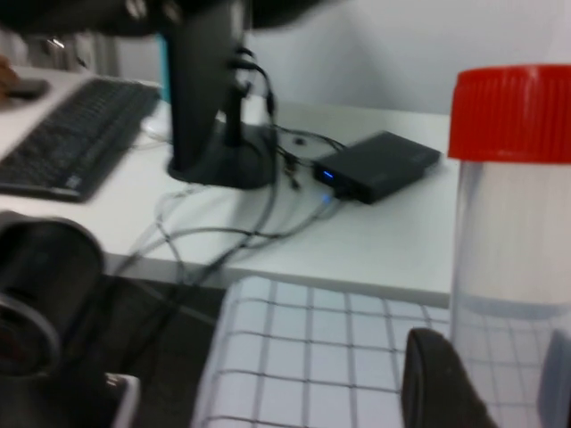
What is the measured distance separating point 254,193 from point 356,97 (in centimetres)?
33.1

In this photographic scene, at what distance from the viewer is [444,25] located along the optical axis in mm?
760

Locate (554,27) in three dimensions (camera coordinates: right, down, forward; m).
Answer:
(0.376, -0.263, 0.740)

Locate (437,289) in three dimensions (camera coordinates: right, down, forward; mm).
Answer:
(138, 60, 469)

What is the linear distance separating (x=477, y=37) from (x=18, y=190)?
0.623 m

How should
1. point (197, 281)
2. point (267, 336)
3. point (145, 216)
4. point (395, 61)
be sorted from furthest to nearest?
point (395, 61) → point (145, 216) → point (197, 281) → point (267, 336)

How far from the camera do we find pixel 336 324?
1.419 ft

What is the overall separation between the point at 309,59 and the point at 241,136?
23.8 centimetres

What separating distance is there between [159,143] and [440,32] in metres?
0.423

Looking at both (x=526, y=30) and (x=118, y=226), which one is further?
(x=526, y=30)

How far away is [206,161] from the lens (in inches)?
24.36

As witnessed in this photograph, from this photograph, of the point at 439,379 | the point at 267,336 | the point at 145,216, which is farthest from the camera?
the point at 145,216

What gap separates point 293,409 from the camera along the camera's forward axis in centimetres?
35.9

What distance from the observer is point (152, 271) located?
1.583ft

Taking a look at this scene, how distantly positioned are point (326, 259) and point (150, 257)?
15.9cm

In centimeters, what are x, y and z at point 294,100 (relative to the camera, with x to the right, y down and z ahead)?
(2.6, -18.9, 84.9)

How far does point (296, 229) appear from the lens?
0.531 m

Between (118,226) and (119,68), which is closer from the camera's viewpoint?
(118,226)

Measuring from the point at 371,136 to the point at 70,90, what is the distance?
42.2 cm

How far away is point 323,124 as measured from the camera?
73.7cm

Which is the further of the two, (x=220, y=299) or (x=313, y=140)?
(x=313, y=140)

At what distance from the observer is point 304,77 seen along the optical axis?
0.826 metres

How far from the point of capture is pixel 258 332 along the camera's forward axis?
418 mm
